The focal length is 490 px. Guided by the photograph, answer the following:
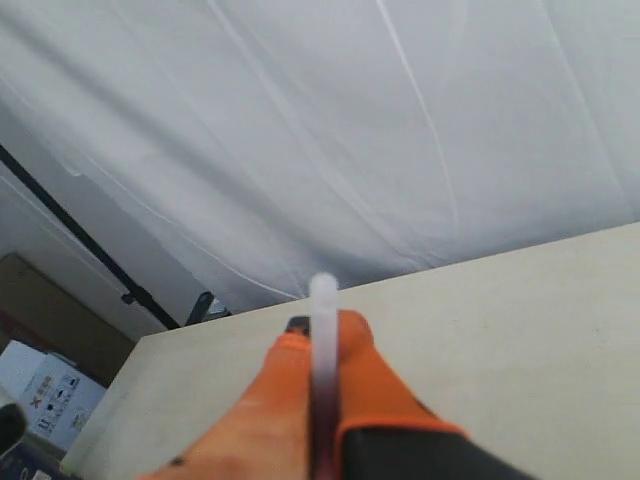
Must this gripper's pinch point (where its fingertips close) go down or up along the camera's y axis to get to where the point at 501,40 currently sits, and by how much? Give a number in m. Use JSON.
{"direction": "up", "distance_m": 0.192}

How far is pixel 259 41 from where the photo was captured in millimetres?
523

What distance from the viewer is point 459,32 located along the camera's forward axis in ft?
1.504

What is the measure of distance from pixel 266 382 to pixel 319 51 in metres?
0.470

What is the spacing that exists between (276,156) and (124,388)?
47.5 centimetres

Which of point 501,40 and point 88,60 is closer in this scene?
point 501,40

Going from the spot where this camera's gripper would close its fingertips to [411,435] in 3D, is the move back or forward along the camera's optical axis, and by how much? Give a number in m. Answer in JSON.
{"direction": "back", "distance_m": 0.050}

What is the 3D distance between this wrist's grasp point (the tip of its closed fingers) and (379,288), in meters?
0.554

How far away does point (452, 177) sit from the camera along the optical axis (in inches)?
22.65

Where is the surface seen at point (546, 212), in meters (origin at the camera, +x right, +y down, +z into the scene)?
(0.264, -0.002, 0.575)

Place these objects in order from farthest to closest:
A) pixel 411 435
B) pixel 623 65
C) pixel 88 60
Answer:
pixel 88 60, pixel 623 65, pixel 411 435

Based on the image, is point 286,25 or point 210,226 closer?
point 286,25

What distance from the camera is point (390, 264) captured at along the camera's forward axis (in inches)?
27.57

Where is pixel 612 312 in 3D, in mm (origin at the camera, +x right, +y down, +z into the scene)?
(277, 93, 470)

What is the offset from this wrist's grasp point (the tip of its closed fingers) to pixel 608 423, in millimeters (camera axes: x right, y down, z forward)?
(232, 135, 281)

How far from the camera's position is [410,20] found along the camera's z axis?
46.3cm

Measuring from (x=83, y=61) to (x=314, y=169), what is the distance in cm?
31.9

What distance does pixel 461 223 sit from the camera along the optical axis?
0.621 metres

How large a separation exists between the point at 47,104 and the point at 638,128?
715mm

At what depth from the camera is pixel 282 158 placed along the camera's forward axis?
633mm

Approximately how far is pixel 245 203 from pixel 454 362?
35.7 cm

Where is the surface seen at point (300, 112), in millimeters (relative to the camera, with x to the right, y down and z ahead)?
(-21, -119, 575)

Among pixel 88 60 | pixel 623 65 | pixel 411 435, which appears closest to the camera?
pixel 411 435

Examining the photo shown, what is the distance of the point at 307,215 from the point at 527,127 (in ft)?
1.008

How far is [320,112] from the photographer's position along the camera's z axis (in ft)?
1.860

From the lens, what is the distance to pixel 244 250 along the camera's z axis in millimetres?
780

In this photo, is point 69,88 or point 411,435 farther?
point 69,88
